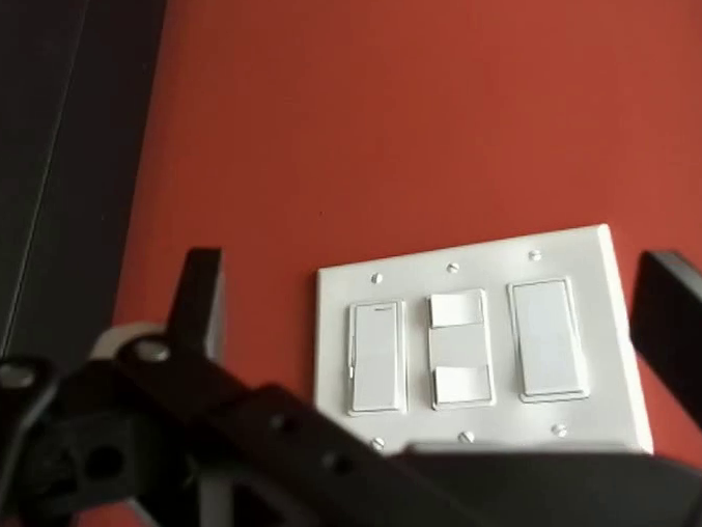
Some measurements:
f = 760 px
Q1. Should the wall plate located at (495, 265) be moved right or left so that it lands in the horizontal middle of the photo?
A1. Left.

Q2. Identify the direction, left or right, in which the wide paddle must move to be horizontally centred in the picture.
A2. Left.

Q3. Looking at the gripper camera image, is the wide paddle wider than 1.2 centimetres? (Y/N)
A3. Y.

